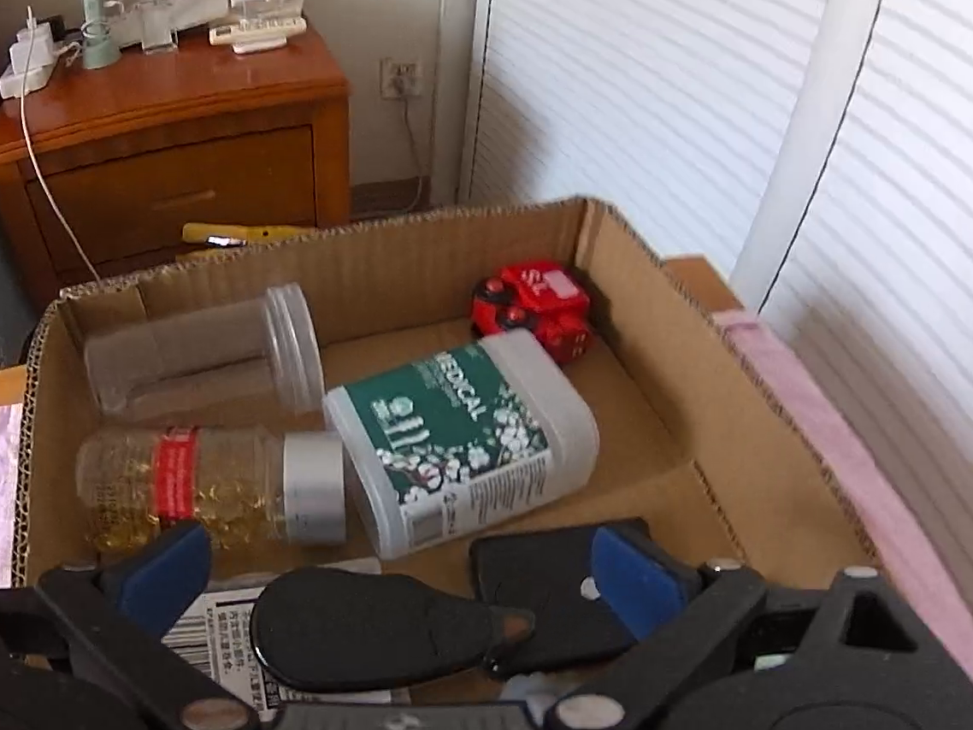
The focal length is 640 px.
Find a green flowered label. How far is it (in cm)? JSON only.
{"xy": [460, 435], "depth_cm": 21.1}
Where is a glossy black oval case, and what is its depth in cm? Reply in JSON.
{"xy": [384, 627], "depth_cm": 18.2}
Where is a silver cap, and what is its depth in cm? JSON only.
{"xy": [315, 488], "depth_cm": 20.2}
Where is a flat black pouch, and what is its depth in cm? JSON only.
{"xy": [545, 572], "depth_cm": 20.8}
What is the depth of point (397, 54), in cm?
111.5
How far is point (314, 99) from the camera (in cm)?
72.6
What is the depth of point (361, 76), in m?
1.125
